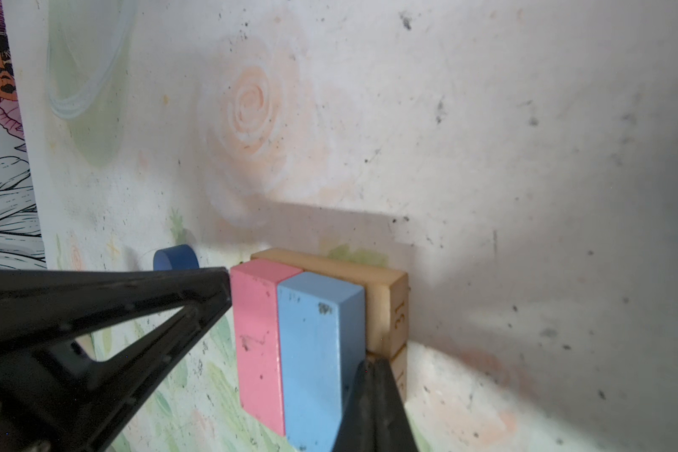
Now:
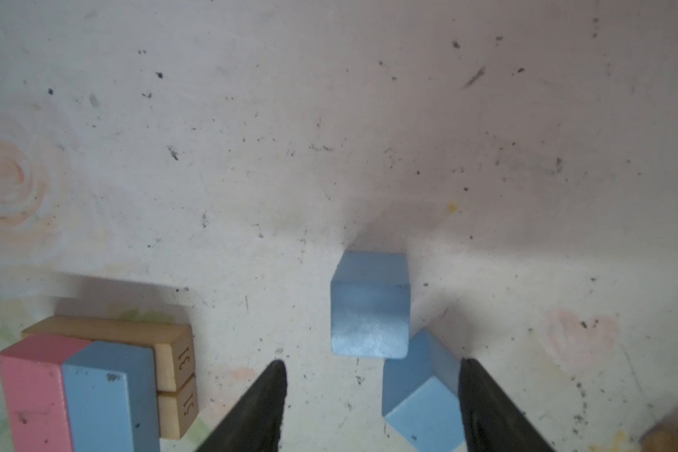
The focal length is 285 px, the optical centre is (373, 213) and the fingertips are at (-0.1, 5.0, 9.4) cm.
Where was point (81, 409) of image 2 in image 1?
[290, 345]
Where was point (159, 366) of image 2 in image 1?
[371, 315]
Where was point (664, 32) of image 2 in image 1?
out of view
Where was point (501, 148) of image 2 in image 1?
out of view
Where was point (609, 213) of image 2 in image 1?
out of view
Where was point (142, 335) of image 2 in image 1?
[353, 273]
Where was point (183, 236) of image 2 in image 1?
[408, 142]
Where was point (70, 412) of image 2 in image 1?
[281, 346]
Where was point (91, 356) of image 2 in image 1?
[303, 282]
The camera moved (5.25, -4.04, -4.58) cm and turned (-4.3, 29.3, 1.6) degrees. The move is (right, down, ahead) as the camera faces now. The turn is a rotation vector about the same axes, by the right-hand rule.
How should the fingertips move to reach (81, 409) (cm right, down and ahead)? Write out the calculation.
In image 1: (290, 345)
Lens distortion: small, but non-square pixels can throw off triangulation
Estimated depth ≈ 12.4 cm
Right of the camera ≈ -12.8 cm
Down from the camera ≈ 8.0 cm
From the fingertips = (right, down, depth) − fingertips = (-12.8, 8.0, 12.4) − (-0.1, 5.0, 9.4) = (-12.7, 3.0, 3.0) cm
Would closing now pinch that exact spot? no
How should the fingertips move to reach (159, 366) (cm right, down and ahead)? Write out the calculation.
In image 1: (371, 315)
Lens distortion: small, but non-square pixels can throw off triangulation
Estimated depth ≈ 13.4 cm
Right of the camera ≈ -10.1 cm
Down from the camera ≈ 6.7 cm
From the fingertips = (right, down, depth) − fingertips = (-10.1, 6.7, 13.4) − (-0.1, 5.0, 9.4) = (-10.0, 1.7, 4.0) cm
Would closing now pinch that exact spot? no
